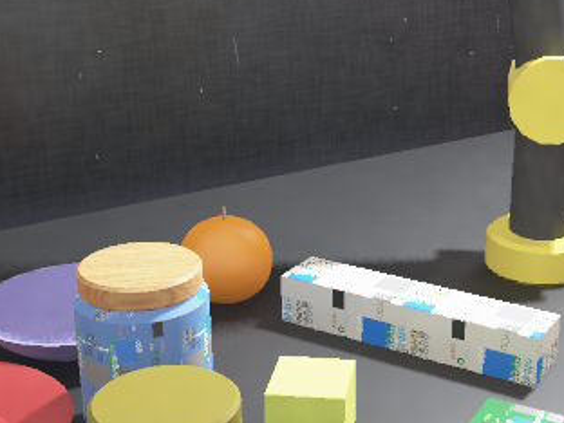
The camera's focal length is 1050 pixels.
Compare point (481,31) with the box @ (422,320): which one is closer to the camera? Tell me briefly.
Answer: The box @ (422,320) is closest.
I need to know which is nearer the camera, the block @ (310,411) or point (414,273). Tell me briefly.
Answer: The closer one is the block @ (310,411).
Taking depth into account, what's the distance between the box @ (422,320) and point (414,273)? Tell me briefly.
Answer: About 0.152 m apart.
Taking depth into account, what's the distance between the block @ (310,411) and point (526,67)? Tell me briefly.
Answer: ~0.338 m
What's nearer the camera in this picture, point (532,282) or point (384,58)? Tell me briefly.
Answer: The nearer one is point (532,282).
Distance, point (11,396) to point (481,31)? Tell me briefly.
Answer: It comes to 0.802 m.
